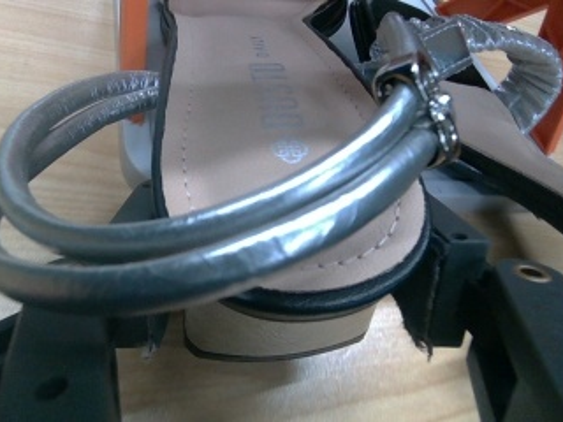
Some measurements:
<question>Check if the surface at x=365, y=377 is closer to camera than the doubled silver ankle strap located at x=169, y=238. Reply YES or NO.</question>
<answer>NO.</answer>
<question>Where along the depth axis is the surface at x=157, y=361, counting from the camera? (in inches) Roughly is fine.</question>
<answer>4</answer>
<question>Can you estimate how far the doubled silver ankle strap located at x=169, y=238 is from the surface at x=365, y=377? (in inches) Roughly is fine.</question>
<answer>4</answer>
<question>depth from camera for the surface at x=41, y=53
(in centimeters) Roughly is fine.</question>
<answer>14</answer>
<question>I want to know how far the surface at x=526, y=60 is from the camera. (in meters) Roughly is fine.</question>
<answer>0.20</answer>
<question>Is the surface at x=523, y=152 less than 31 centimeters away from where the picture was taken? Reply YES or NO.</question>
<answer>YES.</answer>
